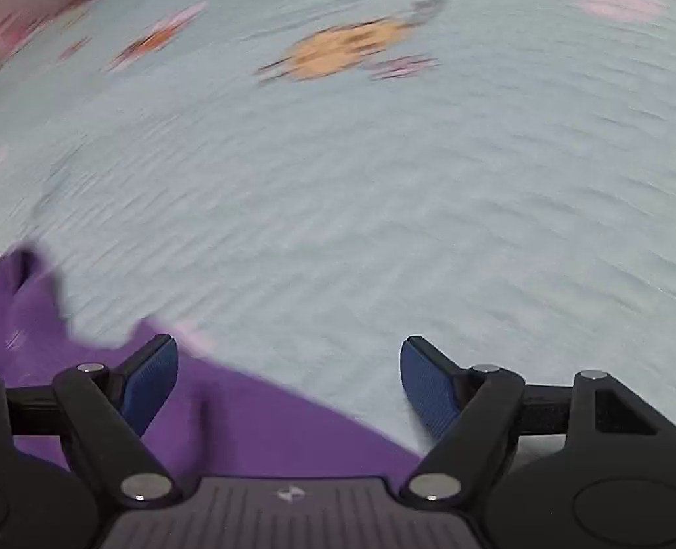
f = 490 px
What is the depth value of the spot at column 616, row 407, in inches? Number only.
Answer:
3
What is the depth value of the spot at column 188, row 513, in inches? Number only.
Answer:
2
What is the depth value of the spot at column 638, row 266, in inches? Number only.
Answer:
6
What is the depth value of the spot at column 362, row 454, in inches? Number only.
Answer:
5
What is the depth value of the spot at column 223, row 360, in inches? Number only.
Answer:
7
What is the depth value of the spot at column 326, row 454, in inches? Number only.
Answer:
5
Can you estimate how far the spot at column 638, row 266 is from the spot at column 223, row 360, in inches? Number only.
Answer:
6
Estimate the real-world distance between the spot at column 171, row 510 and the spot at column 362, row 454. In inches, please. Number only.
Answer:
3
